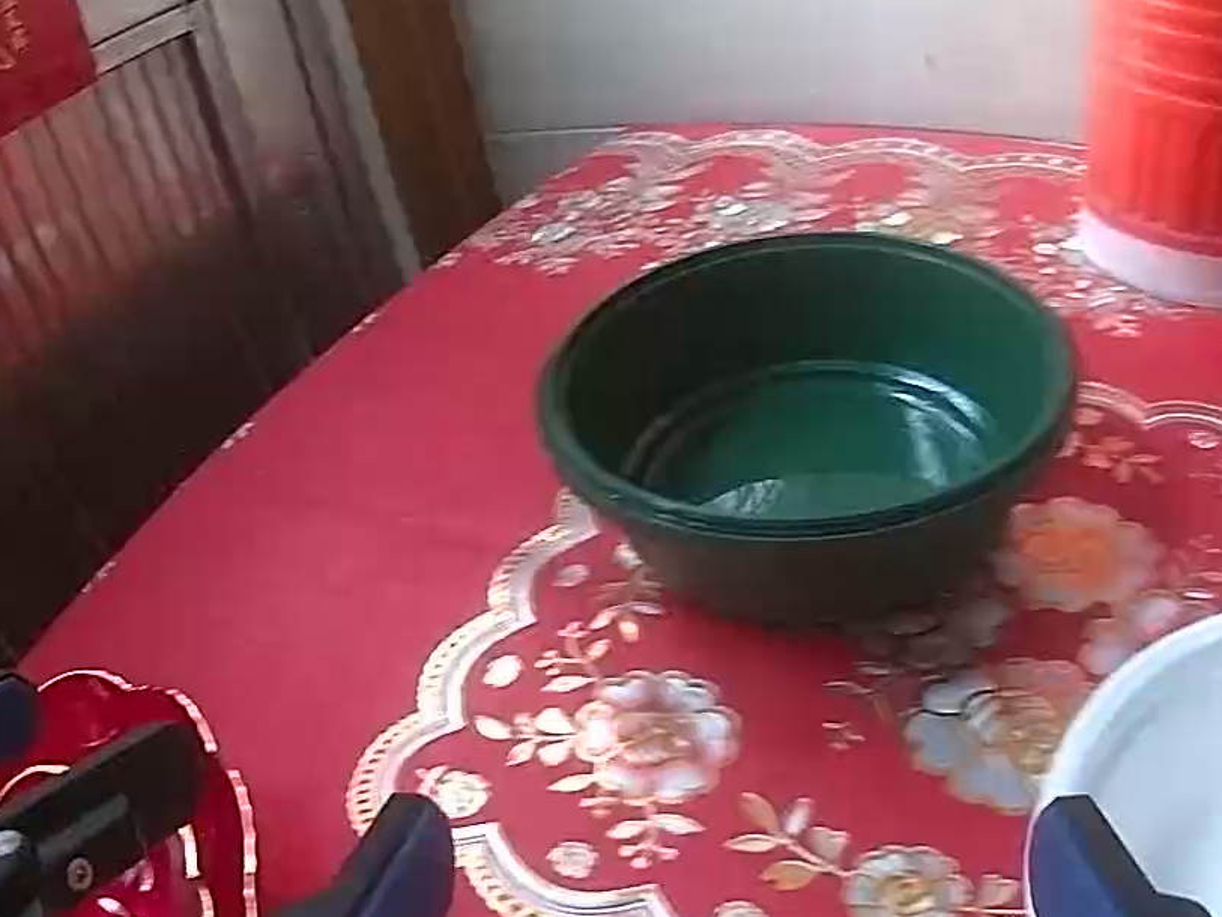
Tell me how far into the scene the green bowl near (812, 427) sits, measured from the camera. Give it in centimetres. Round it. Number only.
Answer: 36
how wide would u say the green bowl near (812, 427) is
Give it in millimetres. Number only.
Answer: 155
